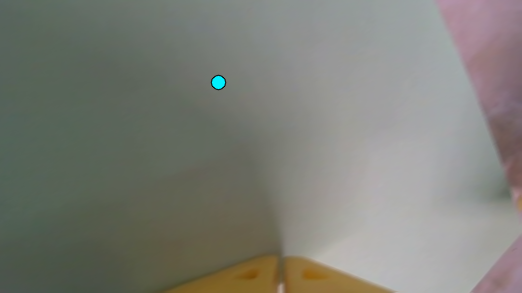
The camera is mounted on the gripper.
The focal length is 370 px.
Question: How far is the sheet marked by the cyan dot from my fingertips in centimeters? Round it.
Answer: Around 5 centimetres

